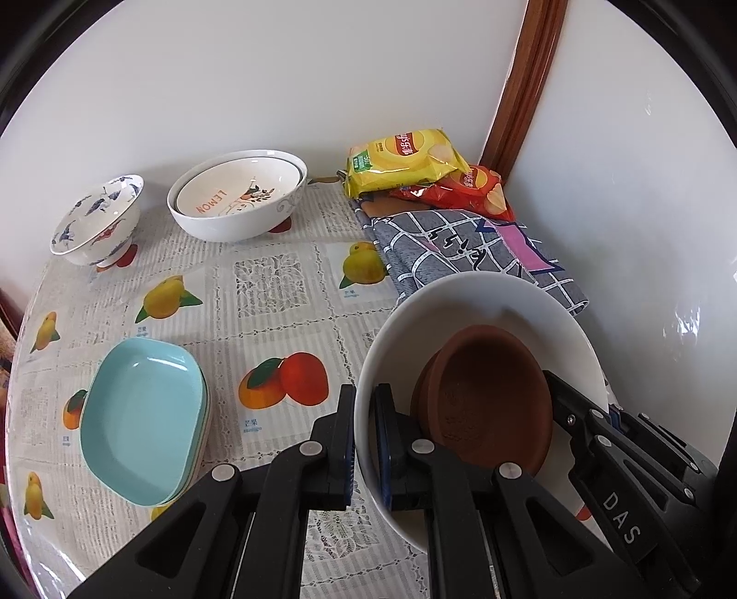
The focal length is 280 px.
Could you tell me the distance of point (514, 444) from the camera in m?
0.106

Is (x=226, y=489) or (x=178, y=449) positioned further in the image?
(x=178, y=449)

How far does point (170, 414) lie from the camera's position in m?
0.200

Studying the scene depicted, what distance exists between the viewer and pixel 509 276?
116 millimetres

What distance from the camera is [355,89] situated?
35.5 centimetres

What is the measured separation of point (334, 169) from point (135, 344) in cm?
43.7

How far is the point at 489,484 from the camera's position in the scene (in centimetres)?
6.5

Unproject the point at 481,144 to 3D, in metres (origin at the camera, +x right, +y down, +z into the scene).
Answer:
(0.265, -0.399, 0.513)

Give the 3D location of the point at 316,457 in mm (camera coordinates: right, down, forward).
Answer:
(-14, 39, 73)

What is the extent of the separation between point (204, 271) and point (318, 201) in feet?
0.680

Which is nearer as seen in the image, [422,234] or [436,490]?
[436,490]

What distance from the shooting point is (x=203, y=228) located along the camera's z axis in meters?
0.274

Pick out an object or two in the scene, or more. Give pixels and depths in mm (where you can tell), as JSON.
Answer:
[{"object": "larger white bowl", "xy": [240, 197], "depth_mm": 374}, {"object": "blue-patterned footed bowl", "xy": [96, 221]}, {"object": "counter", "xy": [276, 286], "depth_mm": 306}]

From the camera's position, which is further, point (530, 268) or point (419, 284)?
point (530, 268)

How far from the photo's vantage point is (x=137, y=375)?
208 mm

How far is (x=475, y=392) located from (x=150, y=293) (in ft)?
1.123

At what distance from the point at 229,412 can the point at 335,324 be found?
13.6 centimetres

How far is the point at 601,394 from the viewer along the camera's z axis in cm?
9.8
